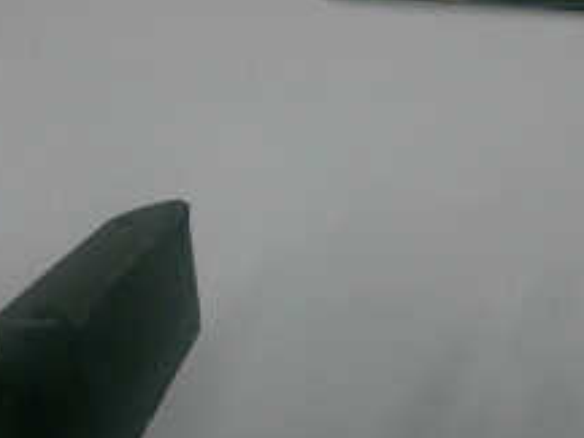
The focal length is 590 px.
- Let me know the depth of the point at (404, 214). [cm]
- 18.2 centimeters
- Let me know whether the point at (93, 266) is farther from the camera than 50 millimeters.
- Yes
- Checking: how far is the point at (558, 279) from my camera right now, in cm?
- 15.6 centimeters
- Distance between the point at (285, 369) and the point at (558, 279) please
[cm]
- 8.0 centimeters
